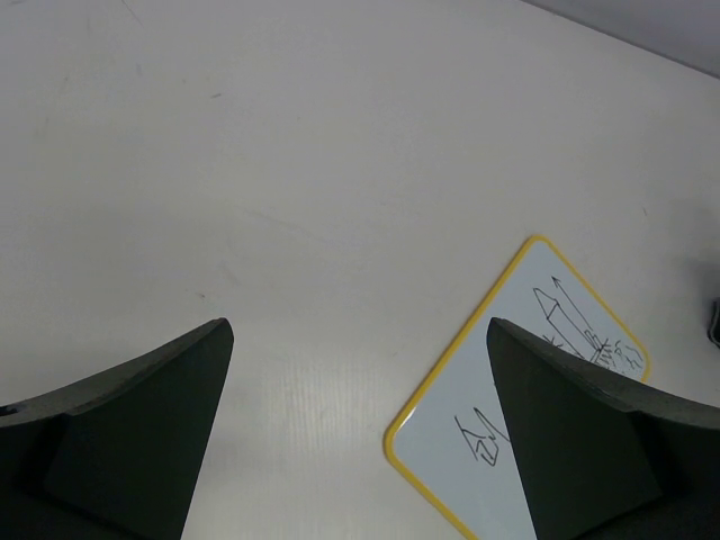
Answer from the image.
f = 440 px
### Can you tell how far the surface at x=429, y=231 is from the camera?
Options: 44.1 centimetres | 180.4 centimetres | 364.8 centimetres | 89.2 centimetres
44.1 centimetres

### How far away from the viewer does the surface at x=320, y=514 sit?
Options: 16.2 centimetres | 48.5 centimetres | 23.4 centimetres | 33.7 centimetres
33.7 centimetres

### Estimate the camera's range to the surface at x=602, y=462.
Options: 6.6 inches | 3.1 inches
3.1 inches

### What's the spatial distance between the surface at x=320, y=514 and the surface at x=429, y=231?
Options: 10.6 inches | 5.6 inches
10.6 inches

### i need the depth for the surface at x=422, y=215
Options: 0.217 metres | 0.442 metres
0.442 metres

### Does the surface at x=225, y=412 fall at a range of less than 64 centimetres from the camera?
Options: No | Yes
Yes

